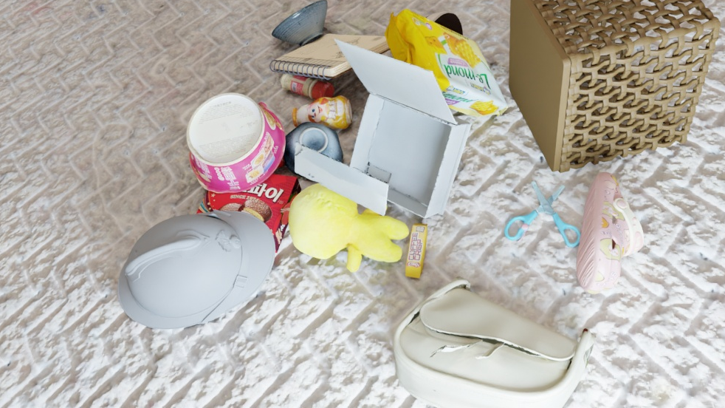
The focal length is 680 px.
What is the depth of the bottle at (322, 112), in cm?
125.9
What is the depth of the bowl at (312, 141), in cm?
118.9
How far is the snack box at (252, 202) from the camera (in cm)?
116.3
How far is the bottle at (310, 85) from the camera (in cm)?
133.3
